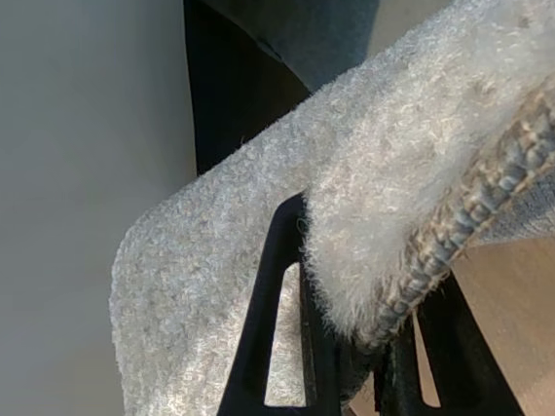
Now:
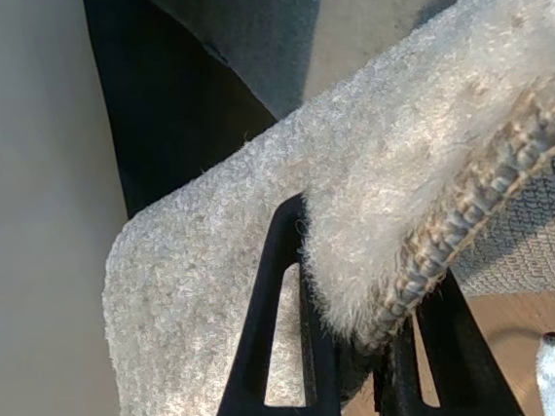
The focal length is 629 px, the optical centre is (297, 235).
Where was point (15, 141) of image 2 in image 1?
[119, 131]
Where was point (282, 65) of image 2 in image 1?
[339, 58]
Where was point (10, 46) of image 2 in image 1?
[124, 43]
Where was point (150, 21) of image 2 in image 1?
[201, 21]
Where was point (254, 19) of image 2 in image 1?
[311, 15]
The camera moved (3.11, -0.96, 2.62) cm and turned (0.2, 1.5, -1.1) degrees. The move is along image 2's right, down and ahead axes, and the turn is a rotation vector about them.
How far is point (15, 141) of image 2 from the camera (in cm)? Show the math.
In image 1: (119, 131)
Lens distortion: small
Corrected for the turn = (119, 131) rotated by (-0.2, -1.5, 1.1) degrees = (103, 129)
Parallax in x = 103 - 15 = 88 px
Pixels from centre = 103 - 297 = -194 px
Depth = (focal length × move right - pixels from centre × move ahead) / parallax = (629 × 3.11 - (-194) × 2.62) / 88 = (1956.19 - (-508.28)) / 88 = 2464.47 / 88 = 28.0 cm
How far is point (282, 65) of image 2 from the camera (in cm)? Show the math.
In image 1: (339, 58)
Lens distortion: small
Corrected for the turn = (339, 58) rotated by (-0.2, -1.5, 1.1) degrees = (326, 61)
Parallax in x = 326 - 282 = 44 px
Pixels from centre = 326 - 297 = 29 px
Depth = (focal length × move right - pixels from centre × move ahead) / parallax = (629 × 3.11 - 29 × 2.62) / 44 = (1956.19 - 75.98) / 44 = 1880.21 / 44 = 42.7 cm
